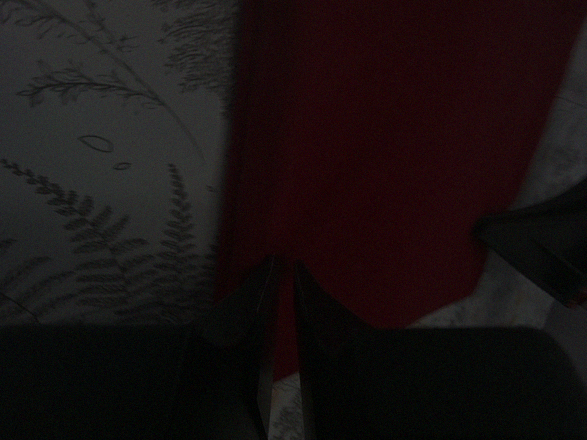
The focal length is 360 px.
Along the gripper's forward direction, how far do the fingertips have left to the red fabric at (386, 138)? about 5.7 centimetres
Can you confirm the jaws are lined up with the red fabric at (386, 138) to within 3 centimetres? no
